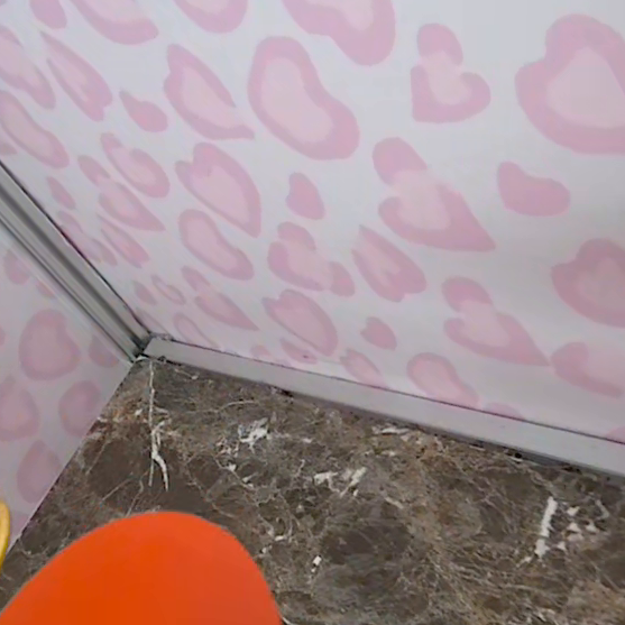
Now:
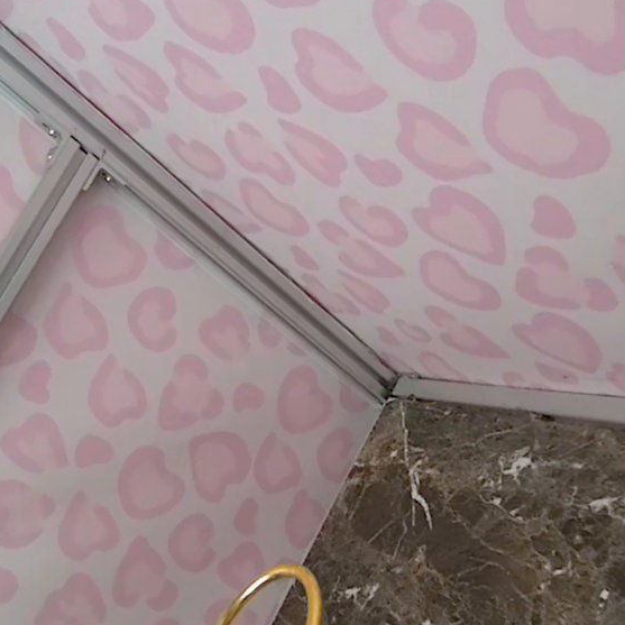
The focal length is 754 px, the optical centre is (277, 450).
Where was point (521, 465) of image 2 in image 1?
[257, 435]
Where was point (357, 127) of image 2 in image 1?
[124, 60]
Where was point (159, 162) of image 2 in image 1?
out of view
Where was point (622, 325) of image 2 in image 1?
[357, 313]
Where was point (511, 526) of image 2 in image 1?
[242, 492]
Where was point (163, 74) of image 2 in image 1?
out of view
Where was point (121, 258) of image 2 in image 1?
out of view
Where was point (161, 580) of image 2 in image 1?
out of view
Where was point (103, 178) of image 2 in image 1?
out of view
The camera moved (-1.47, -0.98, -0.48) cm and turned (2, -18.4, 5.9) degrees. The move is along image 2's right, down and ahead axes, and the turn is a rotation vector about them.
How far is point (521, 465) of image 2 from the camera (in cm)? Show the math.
In image 1: (257, 435)
Lens distortion: small
Corrected for the turn = (257, 435) rotated by (-2, 18.4, -5.9) degrees = (505, 451)
Shift in x = 505 - 521 = -16 px
Pixels from centre = 505 - 277 = 228 px
Depth = (focal length * move right - pixels from centre * move ahead) / shift = (754 * (-1.47) - 228 * (-0.48)) / (-16) = (-1108.38 - (-109.44)) / (-16) = -998.94 / (-16) = 62.4 cm
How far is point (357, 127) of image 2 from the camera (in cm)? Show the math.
In image 1: (124, 60)
Lens distortion: small, but non-square pixels can throw off triangulation
Depth by eye ~ 49.2 cm
